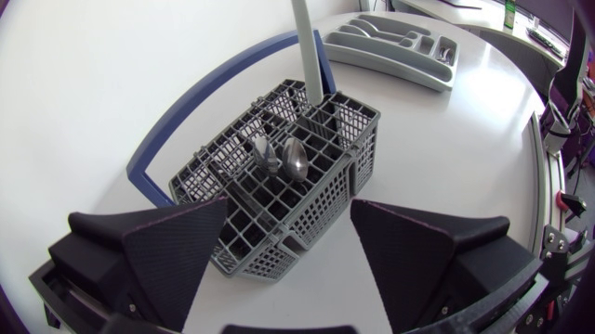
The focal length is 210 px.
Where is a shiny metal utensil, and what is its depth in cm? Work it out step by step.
Location: (263, 152)
Endpoints: (255, 138), (274, 177)
Size in the image = sqrt((274 - 255)^2 + (177 - 138)^2) = 43 px
True size: about 4.0 cm
Distance from the camera = focal length * true size / size in the image = 210 * 4.0 / 43 = 19.5 cm
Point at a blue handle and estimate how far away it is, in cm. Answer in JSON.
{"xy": [209, 83], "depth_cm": 14.3}
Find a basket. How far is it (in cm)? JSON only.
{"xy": [273, 235], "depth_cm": 17.3}
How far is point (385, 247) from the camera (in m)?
0.07
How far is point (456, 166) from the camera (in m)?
0.25
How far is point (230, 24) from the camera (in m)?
0.61
